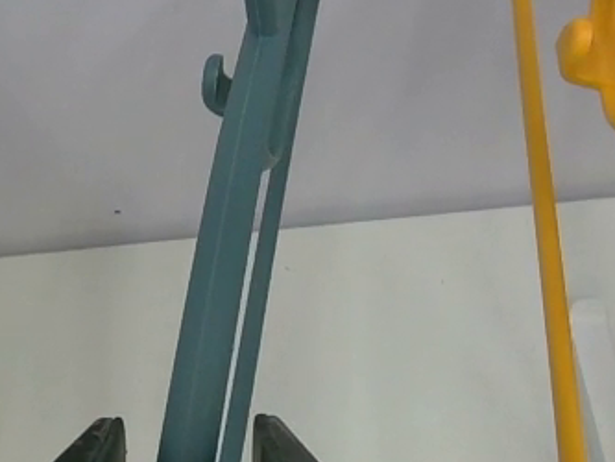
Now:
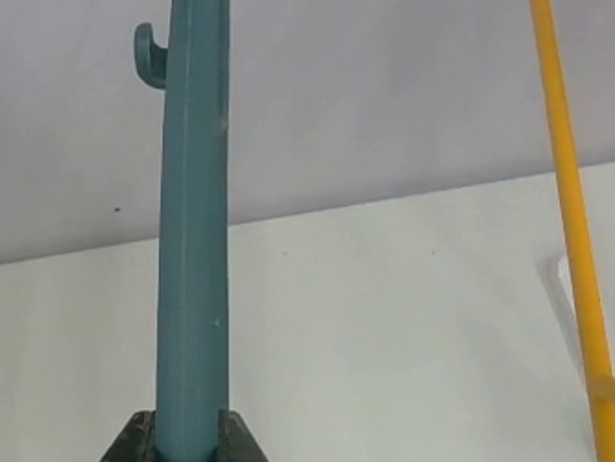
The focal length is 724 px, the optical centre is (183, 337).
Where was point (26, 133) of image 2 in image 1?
[23, 135]
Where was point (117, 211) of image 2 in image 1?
[117, 213]
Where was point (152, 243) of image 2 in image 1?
[161, 247]
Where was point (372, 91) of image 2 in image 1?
[392, 112]
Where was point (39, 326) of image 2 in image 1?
[31, 327]
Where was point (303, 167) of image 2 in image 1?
[315, 181]
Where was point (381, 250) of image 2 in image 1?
[389, 273]
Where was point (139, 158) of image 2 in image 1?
[141, 163]
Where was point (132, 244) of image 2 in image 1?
[132, 246]
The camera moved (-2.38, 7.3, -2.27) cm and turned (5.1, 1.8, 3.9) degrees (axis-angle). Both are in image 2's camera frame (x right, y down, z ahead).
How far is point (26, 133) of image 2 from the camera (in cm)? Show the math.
Same point in image 1: (23, 135)
Lens distortion: small
Corrected for the turn = (23, 135) rotated by (-5.1, -1.8, -3.9) degrees = (-9, 214)
Parallax in y = 214 - 133 = 81 px
Pixels from centre = 214 - 337 = -123 px
Depth = (focal length * move down - pixels from centre * move ahead) / parallax = (724 * 7.3 - (-123) * (-2.27)) / 81 = (5285.2 - 279.21) / 81 = 5005.99 / 81 = 61.8 cm
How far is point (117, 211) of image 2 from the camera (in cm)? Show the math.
Same point in image 1: (117, 213)
Lens distortion: small
Corrected for the turn = (117, 213) rotated by (-5.1, -1.8, -3.9) degrees = (89, 284)
Parallax in y = 284 - 211 = 73 px
Pixels from centre = 284 - 337 = -53 px
Depth = (focal length * move down - pixels from centre * move ahead) / parallax = (724 * 7.3 - (-53) * (-2.27)) / 73 = (5285.2 - 120.31) / 73 = 5164.89 / 73 = 70.8 cm
